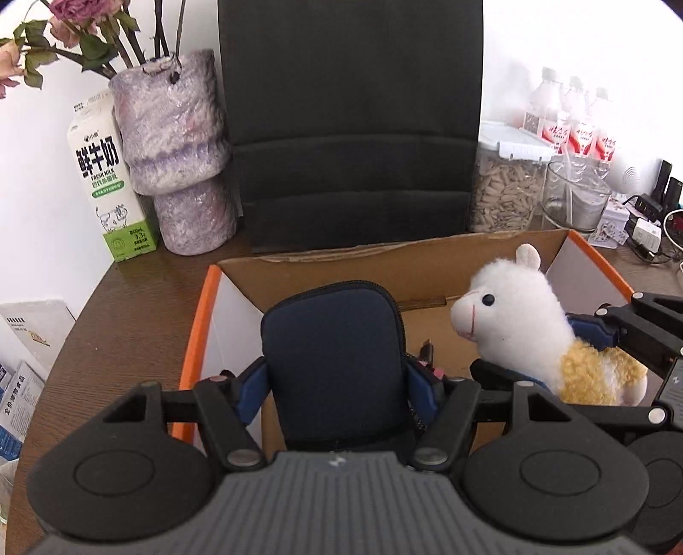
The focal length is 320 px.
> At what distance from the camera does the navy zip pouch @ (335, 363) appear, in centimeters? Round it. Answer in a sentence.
It's about 14 cm away.
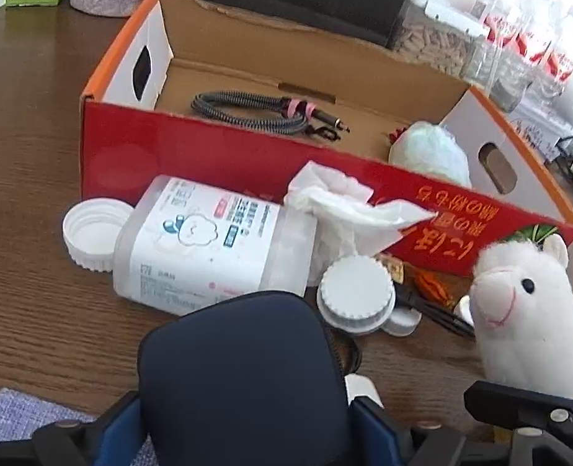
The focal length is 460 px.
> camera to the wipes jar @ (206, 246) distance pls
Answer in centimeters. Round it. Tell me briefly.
19 cm, roughly.
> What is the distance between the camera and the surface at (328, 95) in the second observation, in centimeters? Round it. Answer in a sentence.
I'd estimate 45 cm.
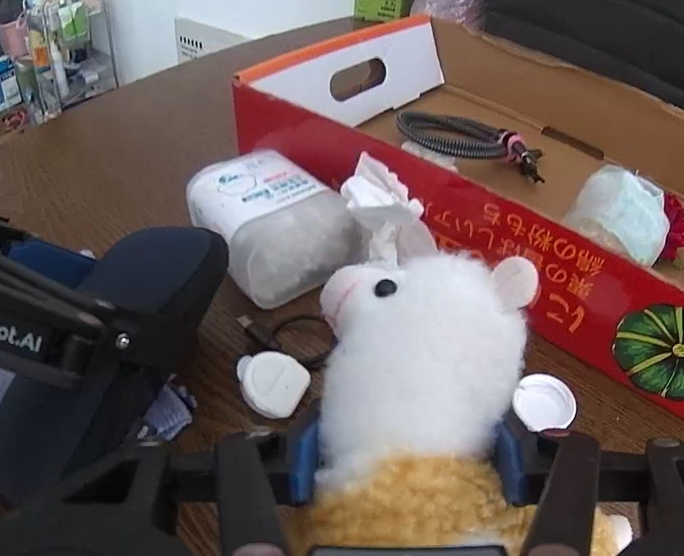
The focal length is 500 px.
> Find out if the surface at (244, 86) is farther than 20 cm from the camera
yes
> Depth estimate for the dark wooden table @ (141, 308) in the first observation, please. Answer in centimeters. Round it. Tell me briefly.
Somewhere near 31 cm.
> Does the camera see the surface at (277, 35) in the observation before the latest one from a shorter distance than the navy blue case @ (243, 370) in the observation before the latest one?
no
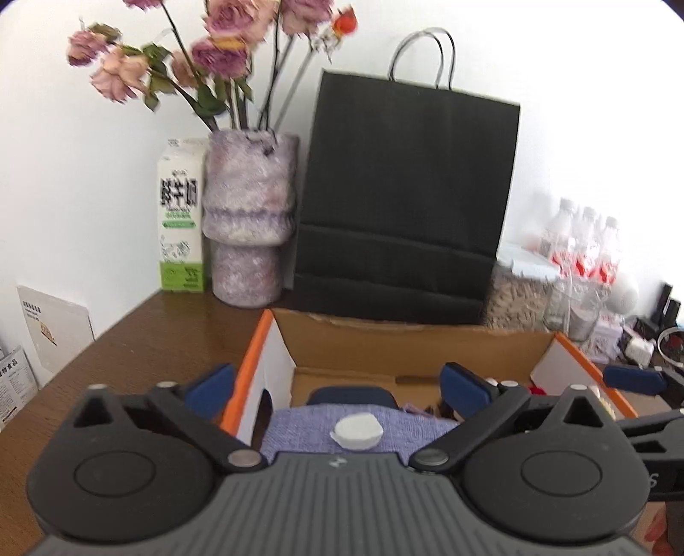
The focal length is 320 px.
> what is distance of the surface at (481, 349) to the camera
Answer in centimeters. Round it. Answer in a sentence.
The surface at (481, 349) sits about 31 cm away.
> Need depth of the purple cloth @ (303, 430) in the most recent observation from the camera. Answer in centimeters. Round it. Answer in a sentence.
The camera is 19 cm from the purple cloth @ (303, 430) in the most recent observation.
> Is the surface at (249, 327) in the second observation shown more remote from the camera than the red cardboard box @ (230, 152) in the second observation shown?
no
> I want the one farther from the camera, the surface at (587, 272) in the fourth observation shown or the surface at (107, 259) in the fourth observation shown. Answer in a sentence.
It's the surface at (107, 259) in the fourth observation shown.
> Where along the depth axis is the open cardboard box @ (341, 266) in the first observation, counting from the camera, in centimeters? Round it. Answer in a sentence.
It's 25 cm away.
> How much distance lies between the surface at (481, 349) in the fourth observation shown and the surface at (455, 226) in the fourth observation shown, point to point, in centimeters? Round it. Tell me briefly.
Looks like 15 cm.
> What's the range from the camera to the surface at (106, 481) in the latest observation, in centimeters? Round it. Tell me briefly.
Roughly 4 cm.
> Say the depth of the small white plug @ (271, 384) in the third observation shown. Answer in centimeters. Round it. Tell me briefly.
21 cm from the camera.
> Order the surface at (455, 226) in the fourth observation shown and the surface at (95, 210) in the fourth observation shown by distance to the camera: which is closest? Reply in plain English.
The surface at (455, 226) in the fourth observation shown, by the look of it.
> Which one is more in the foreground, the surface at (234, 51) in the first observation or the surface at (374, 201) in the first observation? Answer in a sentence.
The surface at (234, 51) in the first observation is nearer.
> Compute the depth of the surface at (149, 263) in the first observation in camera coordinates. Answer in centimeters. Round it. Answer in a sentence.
It's roughly 37 cm from the lens.
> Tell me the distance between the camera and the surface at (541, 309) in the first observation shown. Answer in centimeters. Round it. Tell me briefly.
Roughly 13 cm.
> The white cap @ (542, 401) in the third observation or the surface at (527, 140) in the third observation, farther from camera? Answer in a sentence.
I think the surface at (527, 140) in the third observation.
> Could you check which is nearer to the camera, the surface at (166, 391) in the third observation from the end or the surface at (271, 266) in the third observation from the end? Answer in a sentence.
The surface at (166, 391) in the third observation from the end is nearer the lens.
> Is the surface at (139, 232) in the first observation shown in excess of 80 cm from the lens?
no
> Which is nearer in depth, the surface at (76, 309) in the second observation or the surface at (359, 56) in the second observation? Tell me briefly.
Looks like the surface at (76, 309) in the second observation.
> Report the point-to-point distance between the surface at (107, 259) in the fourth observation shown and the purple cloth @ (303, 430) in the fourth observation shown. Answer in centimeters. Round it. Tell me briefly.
63 cm or so.
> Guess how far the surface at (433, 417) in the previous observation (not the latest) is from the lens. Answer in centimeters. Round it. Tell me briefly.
About 11 cm from the camera.
